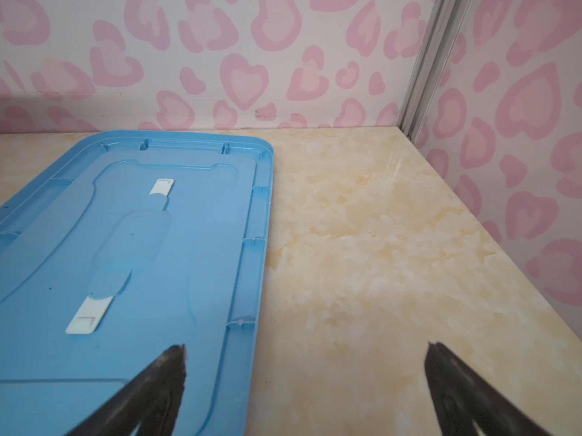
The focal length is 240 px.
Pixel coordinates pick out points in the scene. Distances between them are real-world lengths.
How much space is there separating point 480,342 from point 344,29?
0.40m

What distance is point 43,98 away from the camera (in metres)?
0.38

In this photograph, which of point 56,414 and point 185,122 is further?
point 185,122

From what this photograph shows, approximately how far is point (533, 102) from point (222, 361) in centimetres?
39.3

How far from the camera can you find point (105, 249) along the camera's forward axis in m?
0.23

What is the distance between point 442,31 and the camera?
348 mm

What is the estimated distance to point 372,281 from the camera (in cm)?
21.6

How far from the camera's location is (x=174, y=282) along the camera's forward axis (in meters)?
0.20

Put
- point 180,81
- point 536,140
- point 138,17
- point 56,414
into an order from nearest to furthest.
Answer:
point 56,414, point 536,140, point 138,17, point 180,81

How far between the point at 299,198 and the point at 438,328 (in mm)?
179

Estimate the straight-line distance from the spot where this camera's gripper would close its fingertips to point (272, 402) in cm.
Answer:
8.7

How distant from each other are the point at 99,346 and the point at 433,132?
1.639ft

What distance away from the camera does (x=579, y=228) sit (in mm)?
224

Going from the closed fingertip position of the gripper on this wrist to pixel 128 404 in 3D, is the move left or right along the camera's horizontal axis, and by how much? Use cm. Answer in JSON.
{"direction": "left", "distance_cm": 4.8}

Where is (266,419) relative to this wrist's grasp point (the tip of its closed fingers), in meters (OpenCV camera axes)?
(-0.019, 0.065, 0.056)

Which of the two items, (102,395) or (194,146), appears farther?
(194,146)

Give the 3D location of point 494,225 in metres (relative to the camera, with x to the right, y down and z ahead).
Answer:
(0.274, 0.009, 0.313)

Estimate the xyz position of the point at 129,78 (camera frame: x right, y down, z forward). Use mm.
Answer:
(-233, -190, 370)

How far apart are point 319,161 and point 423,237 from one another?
16.4 cm

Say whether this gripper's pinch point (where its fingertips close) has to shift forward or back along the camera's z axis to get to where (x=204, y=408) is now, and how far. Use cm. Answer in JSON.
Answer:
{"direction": "forward", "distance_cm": 5.6}

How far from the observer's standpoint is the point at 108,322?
0.18 meters

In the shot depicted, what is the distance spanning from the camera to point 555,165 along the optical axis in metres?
0.24

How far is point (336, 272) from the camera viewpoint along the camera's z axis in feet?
0.73

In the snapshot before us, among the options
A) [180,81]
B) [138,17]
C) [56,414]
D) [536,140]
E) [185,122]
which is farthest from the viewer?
[185,122]

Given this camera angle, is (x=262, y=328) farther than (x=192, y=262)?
No

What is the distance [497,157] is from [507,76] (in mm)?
91

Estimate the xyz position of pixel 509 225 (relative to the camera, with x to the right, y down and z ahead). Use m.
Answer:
(0.276, 0.009, 0.292)
